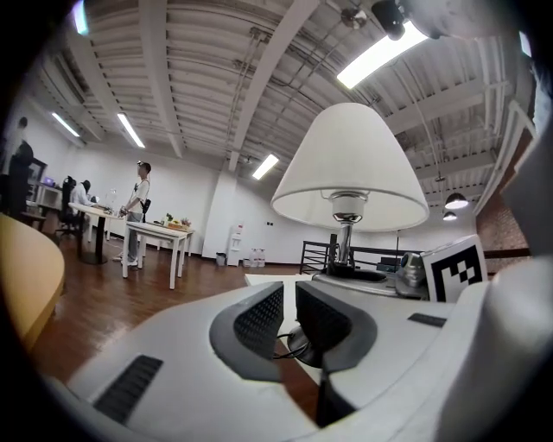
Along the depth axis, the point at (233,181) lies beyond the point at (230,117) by 1.4 m.
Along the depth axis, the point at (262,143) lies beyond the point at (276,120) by 0.7 m.
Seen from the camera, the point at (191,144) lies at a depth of 2.7 m.
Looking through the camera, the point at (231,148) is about 2.5 m away.
